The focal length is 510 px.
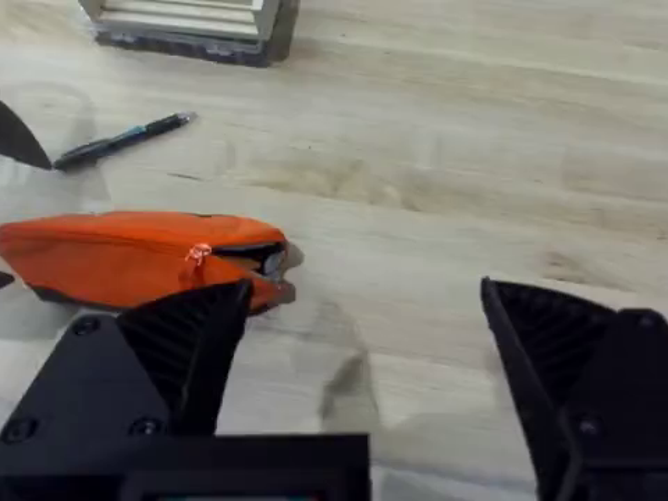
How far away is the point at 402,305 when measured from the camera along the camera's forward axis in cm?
45.2

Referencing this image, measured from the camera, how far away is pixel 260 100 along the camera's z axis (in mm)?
529

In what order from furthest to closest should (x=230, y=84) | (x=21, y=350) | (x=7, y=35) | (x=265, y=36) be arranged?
1. (x=7, y=35)
2. (x=230, y=84)
3. (x=265, y=36)
4. (x=21, y=350)

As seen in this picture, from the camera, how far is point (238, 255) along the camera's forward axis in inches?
15.92

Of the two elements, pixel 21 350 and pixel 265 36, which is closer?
pixel 21 350

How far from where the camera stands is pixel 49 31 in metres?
0.575

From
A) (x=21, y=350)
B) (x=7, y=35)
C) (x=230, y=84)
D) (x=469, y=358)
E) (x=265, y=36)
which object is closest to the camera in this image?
(x=469, y=358)

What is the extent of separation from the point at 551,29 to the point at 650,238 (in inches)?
9.78

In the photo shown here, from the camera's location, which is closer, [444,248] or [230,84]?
[444,248]

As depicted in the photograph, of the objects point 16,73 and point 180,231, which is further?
point 16,73

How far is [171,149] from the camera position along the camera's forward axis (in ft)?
1.696

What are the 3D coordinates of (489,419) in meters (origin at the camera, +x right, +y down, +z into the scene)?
(0.129, 0.140, 0.418)

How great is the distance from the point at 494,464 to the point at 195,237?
0.974ft

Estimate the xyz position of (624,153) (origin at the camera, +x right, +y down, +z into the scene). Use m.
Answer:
(0.285, -0.095, 0.484)

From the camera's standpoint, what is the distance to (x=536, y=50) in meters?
0.528

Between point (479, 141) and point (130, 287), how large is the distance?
346 mm

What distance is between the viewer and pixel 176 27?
0.510 meters

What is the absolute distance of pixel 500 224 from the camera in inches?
18.50

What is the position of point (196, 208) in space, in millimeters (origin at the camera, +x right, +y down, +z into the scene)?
(-130, -41, 495)

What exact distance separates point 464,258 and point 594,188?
0.482 feet

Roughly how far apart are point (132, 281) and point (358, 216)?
0.664ft

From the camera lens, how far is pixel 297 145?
51.0 centimetres

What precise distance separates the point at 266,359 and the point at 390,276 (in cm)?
13.1
